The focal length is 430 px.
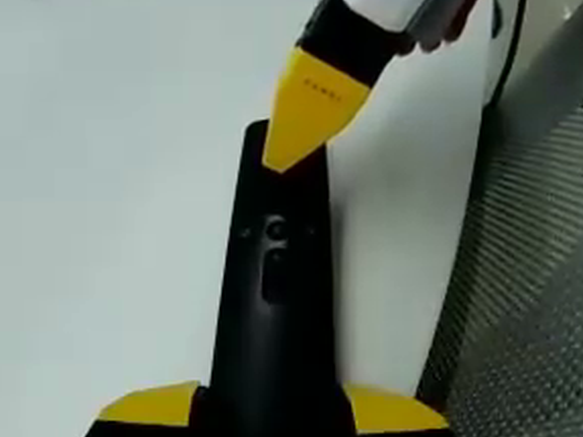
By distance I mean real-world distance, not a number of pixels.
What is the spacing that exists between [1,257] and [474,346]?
198mm

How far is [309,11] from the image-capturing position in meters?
0.306

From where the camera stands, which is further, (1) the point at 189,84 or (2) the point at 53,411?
(1) the point at 189,84

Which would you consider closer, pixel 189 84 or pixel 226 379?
pixel 226 379

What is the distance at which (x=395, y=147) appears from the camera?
20.7 centimetres

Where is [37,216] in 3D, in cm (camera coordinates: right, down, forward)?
(-11.7, 0.2, 17.4)

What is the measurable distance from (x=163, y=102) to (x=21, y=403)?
17.3 centimetres

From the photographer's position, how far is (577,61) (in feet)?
0.552

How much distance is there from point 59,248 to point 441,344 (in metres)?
0.158

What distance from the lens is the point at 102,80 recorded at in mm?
243

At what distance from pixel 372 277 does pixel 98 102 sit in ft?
0.600

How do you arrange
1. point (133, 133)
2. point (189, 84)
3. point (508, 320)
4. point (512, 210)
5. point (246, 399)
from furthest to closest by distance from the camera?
point (189, 84)
point (133, 133)
point (512, 210)
point (508, 320)
point (246, 399)

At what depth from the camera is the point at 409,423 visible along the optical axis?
0.088m

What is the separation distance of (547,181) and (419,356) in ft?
0.309

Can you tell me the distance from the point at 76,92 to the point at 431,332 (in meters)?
0.237

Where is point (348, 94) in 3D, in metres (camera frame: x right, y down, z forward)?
(0.018, -0.039, 0.132)

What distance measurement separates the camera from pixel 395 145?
20.8cm

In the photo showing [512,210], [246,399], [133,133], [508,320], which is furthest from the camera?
[133,133]

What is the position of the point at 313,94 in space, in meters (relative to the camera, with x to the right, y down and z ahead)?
(0.007, -0.040, 0.136)

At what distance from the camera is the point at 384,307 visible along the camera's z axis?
0.502 feet

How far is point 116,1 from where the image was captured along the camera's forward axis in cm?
32.7

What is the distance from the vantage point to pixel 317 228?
158 millimetres

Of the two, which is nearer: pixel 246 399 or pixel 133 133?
pixel 246 399
